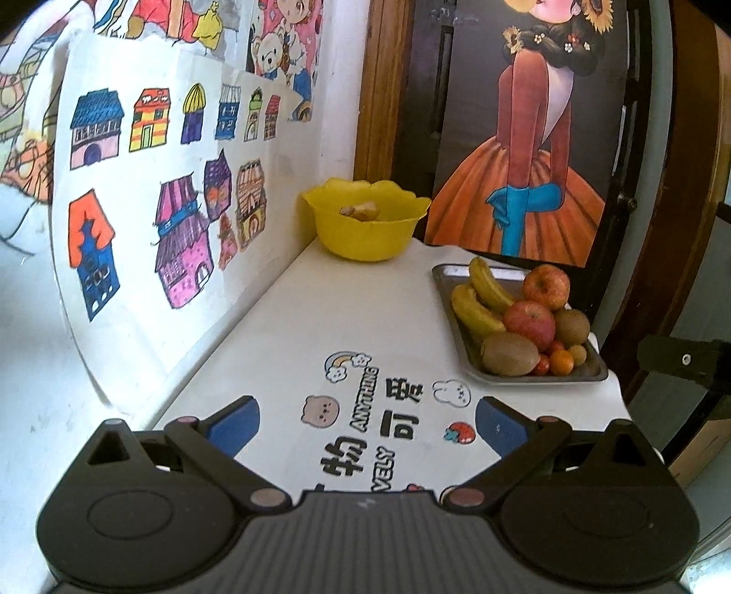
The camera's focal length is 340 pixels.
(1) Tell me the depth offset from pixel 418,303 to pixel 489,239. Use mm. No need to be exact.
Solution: 459 millimetres
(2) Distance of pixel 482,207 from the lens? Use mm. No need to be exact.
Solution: 883 millimetres
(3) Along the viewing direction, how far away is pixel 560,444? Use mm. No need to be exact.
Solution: 75 millimetres
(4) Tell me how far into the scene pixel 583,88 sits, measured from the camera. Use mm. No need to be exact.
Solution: 671 millimetres
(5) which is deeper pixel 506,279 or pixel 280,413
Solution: pixel 506,279
